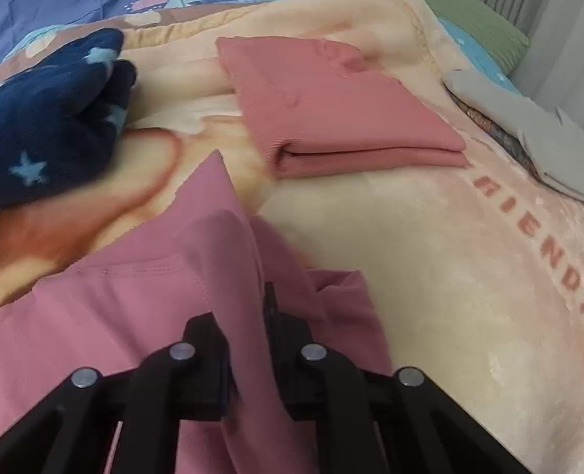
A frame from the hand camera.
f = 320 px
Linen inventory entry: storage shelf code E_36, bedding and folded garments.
Along the viewing direction, how far away is the navy star-print fleece seen at (2, 140)? [cm] Roughly is fine. Leave out the unit.

13

Depth reading at the mauve garment seen at (121, 326)? [cm] Roughly is fine. Leave out the unit.

13

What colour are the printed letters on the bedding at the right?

The letters are a reddish-brown colour.

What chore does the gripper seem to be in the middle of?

Folding clothes

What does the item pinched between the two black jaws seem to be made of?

It seems to be made of soft fabric.

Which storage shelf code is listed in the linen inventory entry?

E_36

